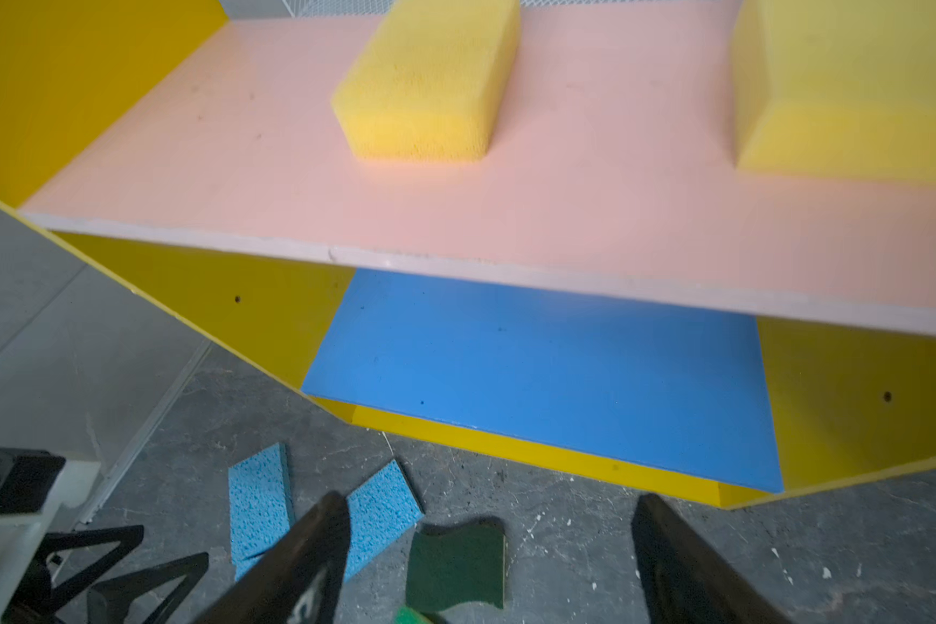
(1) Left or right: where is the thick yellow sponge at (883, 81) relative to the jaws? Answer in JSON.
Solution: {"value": "right"}
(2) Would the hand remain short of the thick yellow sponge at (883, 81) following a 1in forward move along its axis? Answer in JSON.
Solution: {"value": true}
